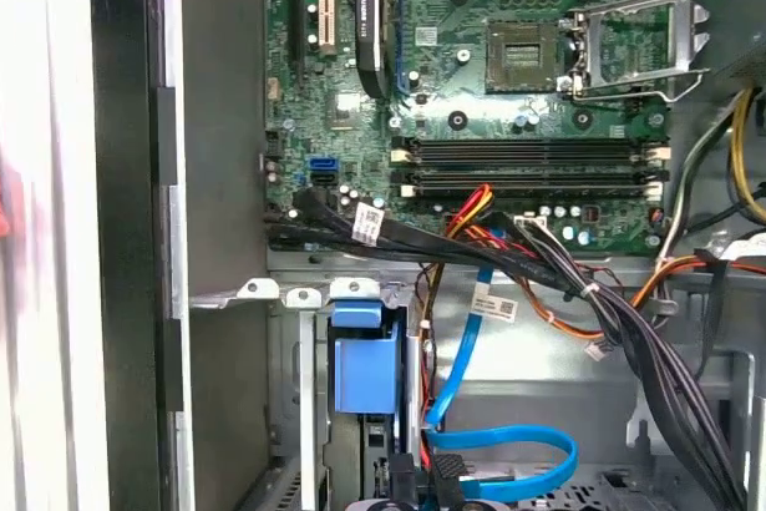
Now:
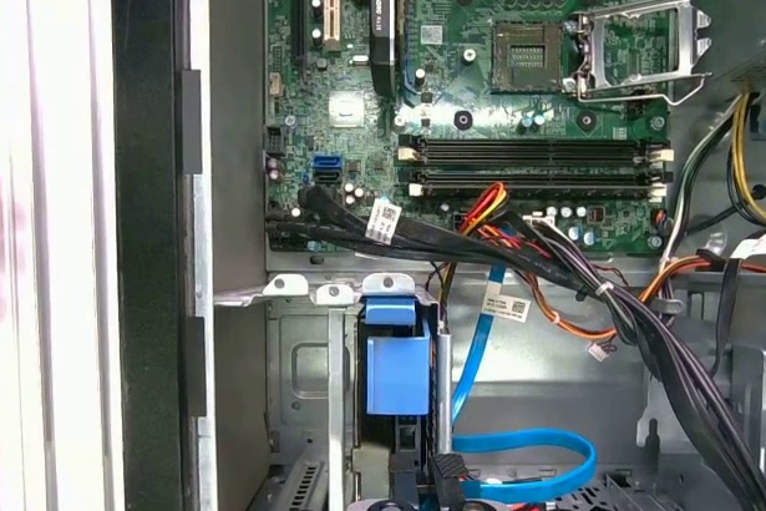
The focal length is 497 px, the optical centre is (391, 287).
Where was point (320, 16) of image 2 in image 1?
[316, 22]
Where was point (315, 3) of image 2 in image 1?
[311, 8]
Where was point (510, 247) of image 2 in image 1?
[496, 248]
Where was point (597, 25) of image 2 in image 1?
[593, 22]
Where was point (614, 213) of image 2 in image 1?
[611, 212]
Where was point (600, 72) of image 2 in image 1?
[596, 70]
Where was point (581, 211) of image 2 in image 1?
[575, 210]
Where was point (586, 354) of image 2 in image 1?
[583, 354]
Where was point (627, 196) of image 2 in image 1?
[623, 195]
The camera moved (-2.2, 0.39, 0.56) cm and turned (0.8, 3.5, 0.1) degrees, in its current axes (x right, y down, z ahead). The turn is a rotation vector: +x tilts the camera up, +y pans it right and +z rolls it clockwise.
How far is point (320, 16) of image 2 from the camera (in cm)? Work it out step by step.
Same point in image 1: (316, 22)
Lens distortion: small
With the camera's turn undone = (316, 22) rotated by (-0.8, -3.5, -0.1) degrees = (285, 28)
Shift in x = 285 − 320 = -35 px
Pixels from centre = 285 − 391 = -106 px
Depth = (focal length × move right − pixels from centre × move ahead) / shift = (497 × (-2.2) − (-106) × 0.56) / (-35) = (-1093.4 − (-59.36)) / (-35) = -1034.04 / (-35) = 29.5 cm
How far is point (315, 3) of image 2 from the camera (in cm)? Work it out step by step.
Same point in image 1: (311, 8)
Lens distortion: small
With the camera's turn undone = (311, 8) rotated by (-0.8, -3.5, -0.1) degrees = (280, 14)
Shift in x = 280 − 315 = -35 px
Pixels from centre = 280 − 391 = -111 px
Depth = (focal length × move right − pixels from centre × move ahead) / shift = (497 × (-2.2) − (-111) × 0.56) / (-35) = (-1093.4 − (-62.16)) / (-35) = -1031.24 / (-35) = 29.5 cm
